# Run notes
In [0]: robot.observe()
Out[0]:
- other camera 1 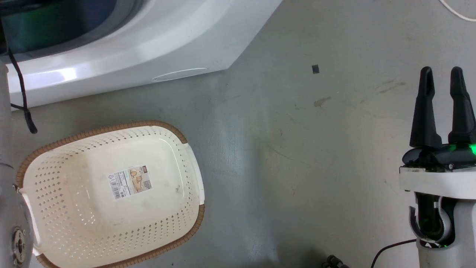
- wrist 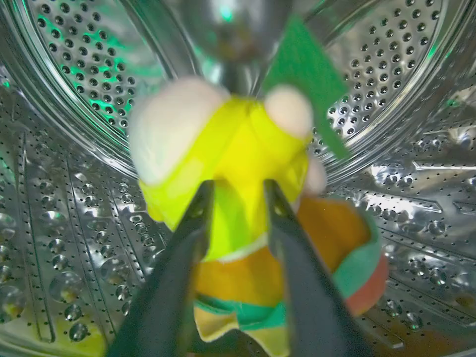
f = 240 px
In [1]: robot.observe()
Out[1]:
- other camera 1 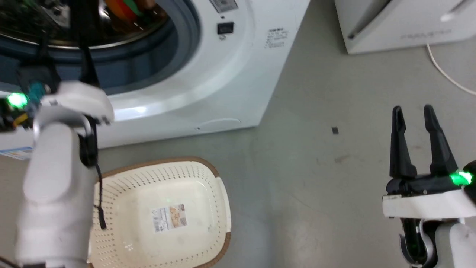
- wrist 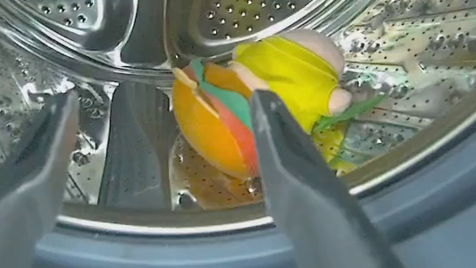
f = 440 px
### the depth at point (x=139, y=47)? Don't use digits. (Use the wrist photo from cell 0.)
twenty-seven centimetres

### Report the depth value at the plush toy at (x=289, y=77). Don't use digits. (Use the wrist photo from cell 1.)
thirty-nine centimetres

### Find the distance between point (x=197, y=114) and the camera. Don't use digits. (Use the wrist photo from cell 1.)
thirty-nine centimetres

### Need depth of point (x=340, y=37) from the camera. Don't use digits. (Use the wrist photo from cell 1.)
forty-seven centimetres

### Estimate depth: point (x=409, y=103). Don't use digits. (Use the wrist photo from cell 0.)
twenty-nine centimetres

